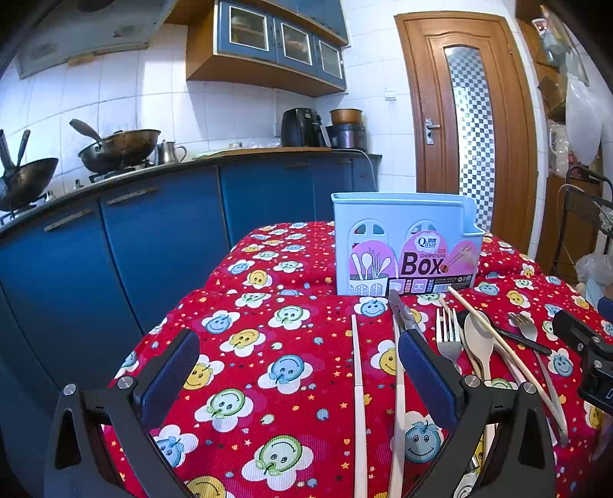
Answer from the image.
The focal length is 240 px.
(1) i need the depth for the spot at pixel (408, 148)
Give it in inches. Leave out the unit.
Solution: 53.0
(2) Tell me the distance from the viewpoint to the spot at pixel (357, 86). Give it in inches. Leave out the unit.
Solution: 53.3
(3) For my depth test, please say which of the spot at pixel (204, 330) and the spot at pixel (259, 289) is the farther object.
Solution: spot at pixel (259, 289)
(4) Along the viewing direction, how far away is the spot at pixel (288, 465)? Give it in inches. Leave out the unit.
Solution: 3.8
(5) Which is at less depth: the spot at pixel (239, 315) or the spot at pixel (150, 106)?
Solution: spot at pixel (239, 315)
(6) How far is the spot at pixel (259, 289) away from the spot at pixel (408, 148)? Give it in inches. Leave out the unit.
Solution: 60.0
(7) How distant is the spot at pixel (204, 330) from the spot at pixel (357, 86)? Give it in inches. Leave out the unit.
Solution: 72.6
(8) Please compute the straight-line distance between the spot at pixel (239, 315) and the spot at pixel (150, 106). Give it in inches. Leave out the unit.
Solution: 46.0
